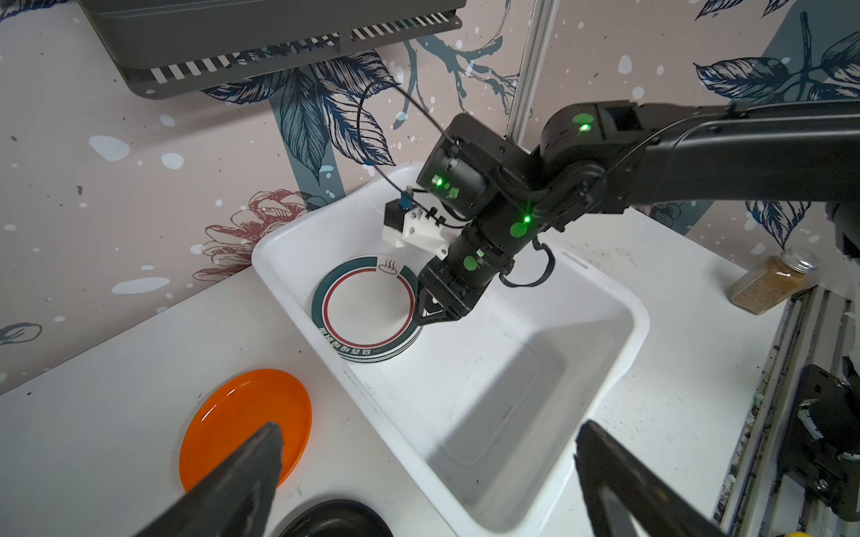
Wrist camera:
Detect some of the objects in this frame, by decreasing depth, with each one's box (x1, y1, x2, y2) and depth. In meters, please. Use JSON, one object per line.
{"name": "spice jar", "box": [728, 247, 820, 315], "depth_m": 0.512}
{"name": "white plate", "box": [311, 255, 421, 362], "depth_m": 0.494}
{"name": "white plastic bin", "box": [252, 179, 649, 537], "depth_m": 0.421}
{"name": "orange plate", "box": [180, 369, 312, 492], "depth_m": 0.409}
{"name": "gray dish rack", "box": [79, 0, 465, 99], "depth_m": 0.244}

